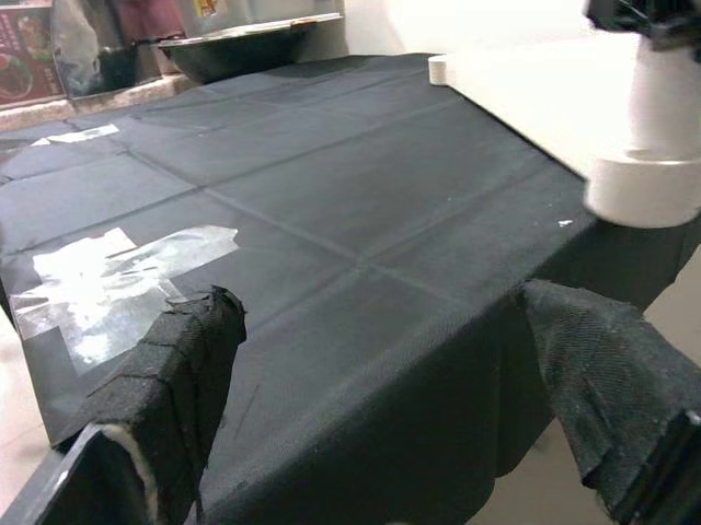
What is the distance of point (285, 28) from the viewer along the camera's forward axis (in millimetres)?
938

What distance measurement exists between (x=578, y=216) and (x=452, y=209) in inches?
2.85

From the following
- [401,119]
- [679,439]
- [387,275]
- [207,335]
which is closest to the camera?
[679,439]

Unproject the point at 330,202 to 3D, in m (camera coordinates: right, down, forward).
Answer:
(-0.019, -0.041, 0.315)

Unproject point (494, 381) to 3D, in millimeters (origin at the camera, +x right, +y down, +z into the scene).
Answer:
(61, 53, 197)

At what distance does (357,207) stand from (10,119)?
3.427ft

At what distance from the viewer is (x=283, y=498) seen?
0.14 m

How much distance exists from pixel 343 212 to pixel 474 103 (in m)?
0.31

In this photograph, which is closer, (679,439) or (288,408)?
(679,439)

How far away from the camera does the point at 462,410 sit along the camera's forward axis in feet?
0.61

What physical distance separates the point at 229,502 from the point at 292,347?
0.07 metres

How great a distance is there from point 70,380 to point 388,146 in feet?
1.05

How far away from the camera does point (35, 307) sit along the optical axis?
0.24 meters

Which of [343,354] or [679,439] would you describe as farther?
[343,354]

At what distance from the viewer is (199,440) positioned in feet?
0.25

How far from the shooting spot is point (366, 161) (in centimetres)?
38.7

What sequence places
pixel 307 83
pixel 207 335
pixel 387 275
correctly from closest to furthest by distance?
pixel 207 335 < pixel 387 275 < pixel 307 83

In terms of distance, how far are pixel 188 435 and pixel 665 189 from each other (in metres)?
0.24

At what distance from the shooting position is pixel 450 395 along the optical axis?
0.588ft

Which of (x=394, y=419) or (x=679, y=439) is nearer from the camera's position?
(x=679, y=439)

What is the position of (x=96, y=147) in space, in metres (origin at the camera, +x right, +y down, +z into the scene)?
(-0.320, -0.141, 0.544)

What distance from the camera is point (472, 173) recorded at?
0.33m

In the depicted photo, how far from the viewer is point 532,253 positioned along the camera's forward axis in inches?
8.91
